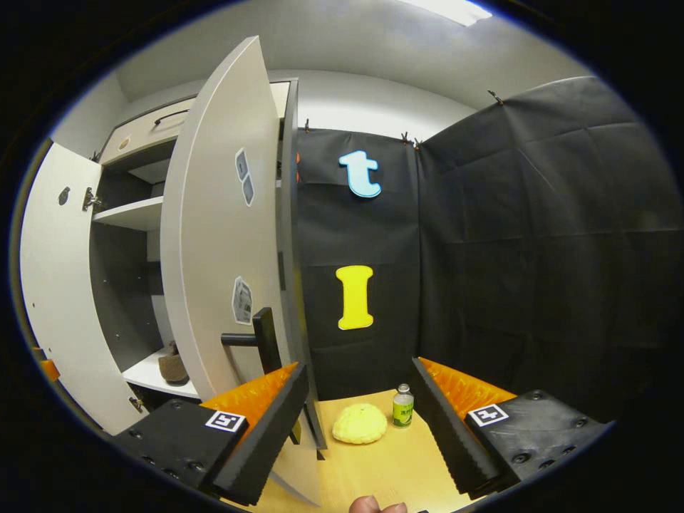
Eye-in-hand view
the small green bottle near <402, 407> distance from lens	51.8 centimeters
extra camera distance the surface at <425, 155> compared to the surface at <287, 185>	75.1 centimeters
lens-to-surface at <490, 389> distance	7.6 centimeters
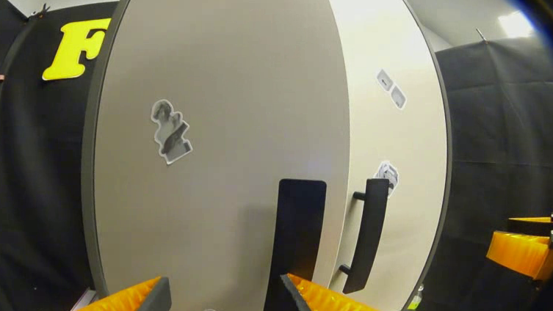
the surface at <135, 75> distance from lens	20.1 centimeters
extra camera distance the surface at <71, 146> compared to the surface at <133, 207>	35.0 centimeters
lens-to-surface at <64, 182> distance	52.4 centimeters
